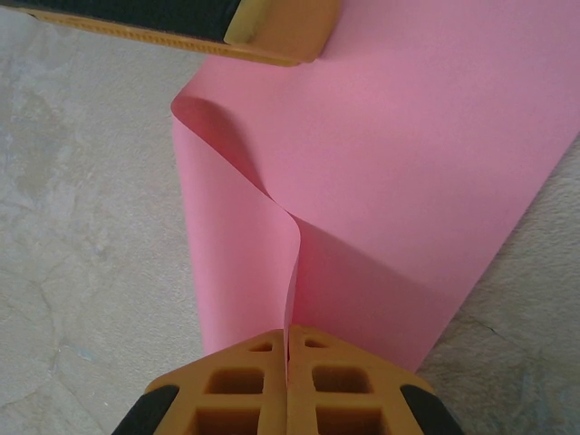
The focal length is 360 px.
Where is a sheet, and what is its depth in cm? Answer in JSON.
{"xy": [408, 181], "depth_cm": 8.3}
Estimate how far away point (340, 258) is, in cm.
9.0
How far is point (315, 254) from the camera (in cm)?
9.3
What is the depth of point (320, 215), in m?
0.093
